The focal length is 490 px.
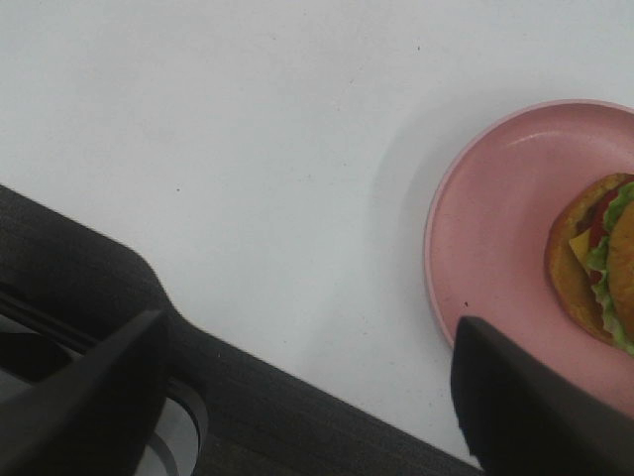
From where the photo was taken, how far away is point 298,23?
1.091 ft

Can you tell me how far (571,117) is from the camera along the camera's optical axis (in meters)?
0.319

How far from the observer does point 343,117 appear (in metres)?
0.326

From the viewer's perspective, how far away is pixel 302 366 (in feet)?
0.991

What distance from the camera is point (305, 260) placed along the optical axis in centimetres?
31.1

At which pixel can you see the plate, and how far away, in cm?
(505, 228), 32.0 cm

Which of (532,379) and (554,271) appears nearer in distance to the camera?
(532,379)

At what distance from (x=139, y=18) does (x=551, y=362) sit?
34.3 centimetres

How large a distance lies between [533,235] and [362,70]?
6.12 inches

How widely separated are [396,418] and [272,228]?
139mm

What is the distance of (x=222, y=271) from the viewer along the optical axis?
30.6cm

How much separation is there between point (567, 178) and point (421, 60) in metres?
0.123

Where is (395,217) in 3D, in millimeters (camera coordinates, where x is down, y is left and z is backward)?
(-1, -51, -320)

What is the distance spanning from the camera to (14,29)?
0.314 meters

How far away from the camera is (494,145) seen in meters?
0.320

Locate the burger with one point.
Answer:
(599,262)

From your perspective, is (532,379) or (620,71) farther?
(620,71)

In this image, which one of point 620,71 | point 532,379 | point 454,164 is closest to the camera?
point 532,379

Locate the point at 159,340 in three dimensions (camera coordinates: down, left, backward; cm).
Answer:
(2.6, 3.4, -10.9)
